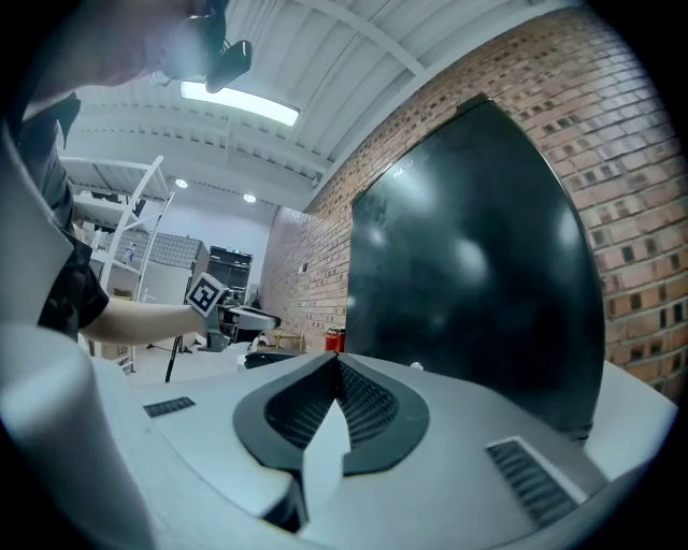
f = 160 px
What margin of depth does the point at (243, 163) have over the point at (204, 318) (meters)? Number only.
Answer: 1.53
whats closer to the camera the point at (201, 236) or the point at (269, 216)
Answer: point at (201, 236)
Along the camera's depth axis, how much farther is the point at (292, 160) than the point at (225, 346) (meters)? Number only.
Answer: 1.70
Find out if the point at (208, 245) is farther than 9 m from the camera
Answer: no
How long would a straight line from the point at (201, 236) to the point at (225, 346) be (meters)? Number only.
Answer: 6.01
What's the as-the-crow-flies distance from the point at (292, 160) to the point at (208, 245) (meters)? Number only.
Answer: 4.44
